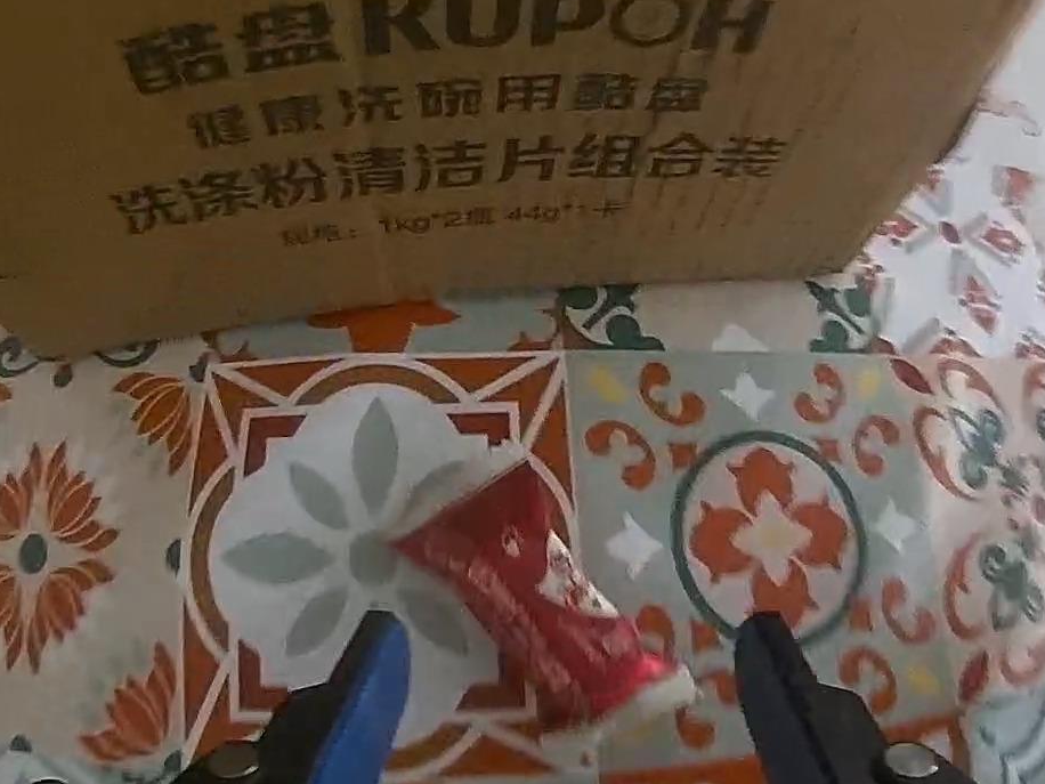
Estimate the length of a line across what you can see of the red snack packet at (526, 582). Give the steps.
Real span ≈ 6.0 cm
Opposite edges: (454, 496), (641, 720)
Span in pixels = √((641 − 454)² + (720 − 496)²) = 292 px
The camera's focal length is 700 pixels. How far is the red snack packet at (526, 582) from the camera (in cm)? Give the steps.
Distance from the camera = focal length × real span / span in pixels = 700 × 6.0 / 292 = 14.4 cm
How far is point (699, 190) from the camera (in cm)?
14.3
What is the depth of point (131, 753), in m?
0.125
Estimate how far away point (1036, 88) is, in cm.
26.6
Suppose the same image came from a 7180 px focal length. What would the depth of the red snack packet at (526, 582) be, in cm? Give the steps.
Distance from the camera = focal length × real span / span in pixels = 7180 × 6.0 / 292 = 147.5 cm
